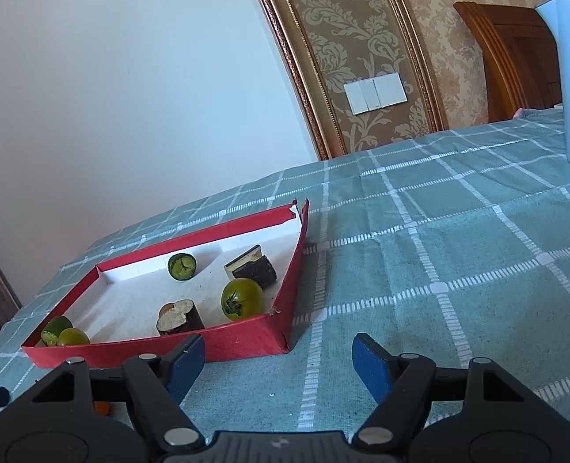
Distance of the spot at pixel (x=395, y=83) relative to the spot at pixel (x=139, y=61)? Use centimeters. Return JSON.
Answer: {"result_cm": 71.9}
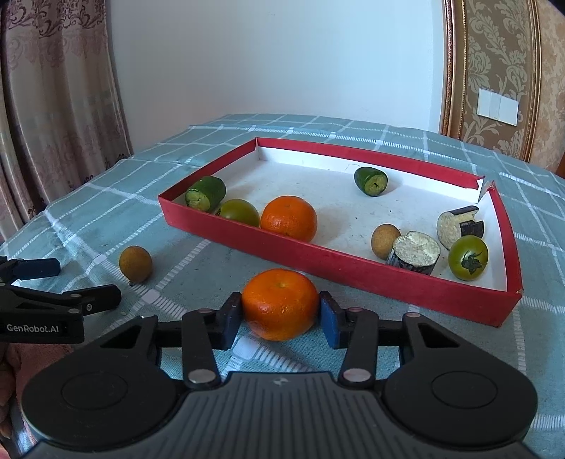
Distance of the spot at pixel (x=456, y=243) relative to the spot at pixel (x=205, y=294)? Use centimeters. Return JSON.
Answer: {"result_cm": 18.9}
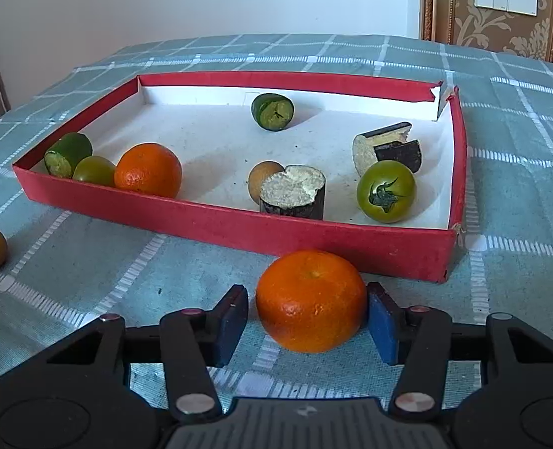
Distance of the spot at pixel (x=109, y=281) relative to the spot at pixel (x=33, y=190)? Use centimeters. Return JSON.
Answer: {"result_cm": 12.5}
